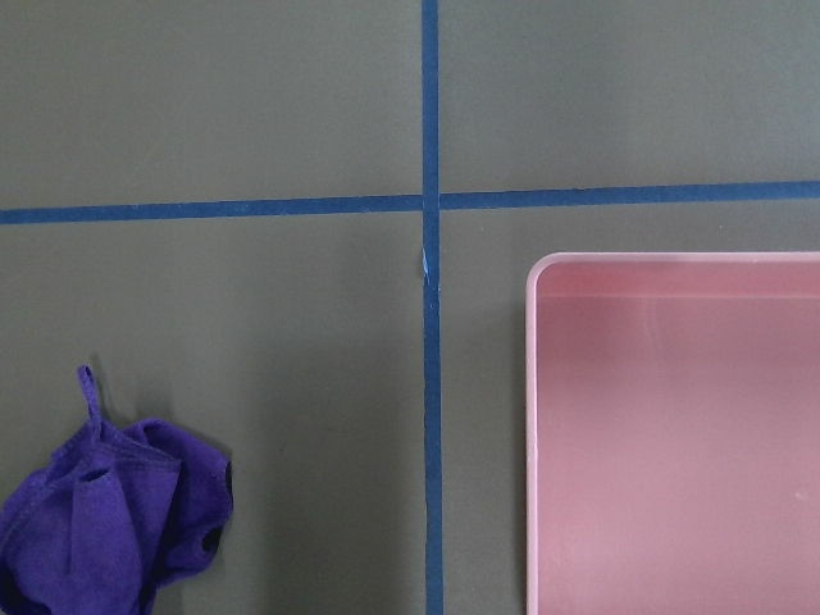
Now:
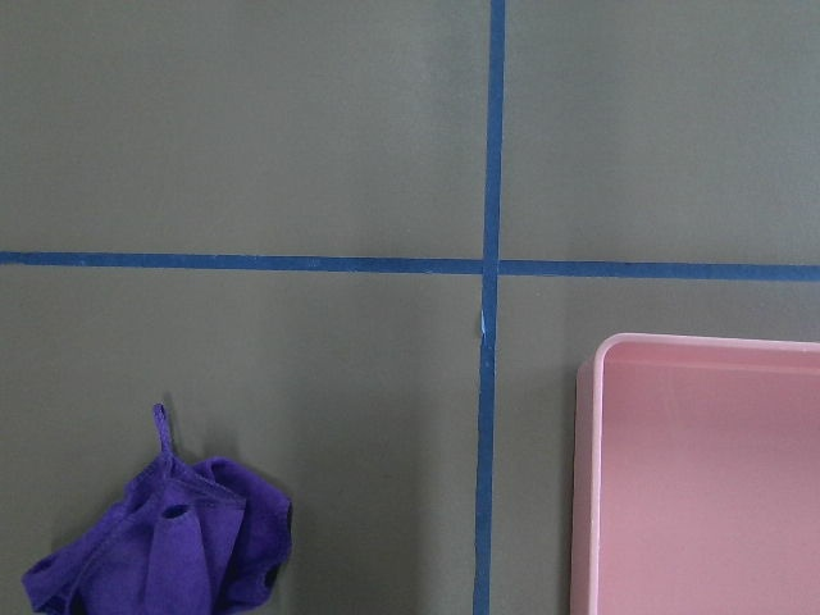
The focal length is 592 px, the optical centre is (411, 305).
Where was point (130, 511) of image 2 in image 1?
[52, 478]
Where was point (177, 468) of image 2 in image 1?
[107, 432]
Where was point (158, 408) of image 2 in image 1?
[82, 370]
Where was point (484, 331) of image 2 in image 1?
[427, 270]
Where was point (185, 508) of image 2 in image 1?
[105, 471]
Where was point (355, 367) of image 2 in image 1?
[291, 316]
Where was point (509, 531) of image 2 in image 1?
[460, 480]
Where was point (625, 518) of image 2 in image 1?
[582, 460]
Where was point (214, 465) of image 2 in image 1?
[147, 427]
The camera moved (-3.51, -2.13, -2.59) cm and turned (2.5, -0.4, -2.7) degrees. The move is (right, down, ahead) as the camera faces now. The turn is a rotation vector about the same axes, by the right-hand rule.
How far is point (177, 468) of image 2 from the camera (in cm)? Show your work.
Same point in image 1: (107, 432)
Lens distortion: small
With the camera's turn undone = (107, 432) rotated by (-2.5, 0.4, 2.7) degrees = (103, 444)
Disparity in x = 103 - 177 = -74 px
Pixels from centre = 103 - 411 = -308 px
Depth = (focal length × move right - pixels from centre × move ahead) / disparity = (592 × (-3.51) - (-308) × (-2.59)) / (-74) = (-2077.92 - 797.72) / (-74) = -2875.64 / (-74) = 38.9 cm
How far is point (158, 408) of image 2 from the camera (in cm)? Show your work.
Same point in image 1: (82, 370)
Lens distortion: small
With the camera's turn undone = (82, 370) rotated by (-2.5, 0.4, 2.7) degrees = (82, 380)
Disparity in x = 82 - 158 = -76 px
Pixels from centre = 82 - 411 = -329 px
Depth = (focal length × move right - pixels from centre × move ahead) / disparity = (592 × (-3.51) - (-329) × (-2.59)) / (-76) = (-2077.92 - 852.11) / (-76) = -2930.03 / (-76) = 38.6 cm
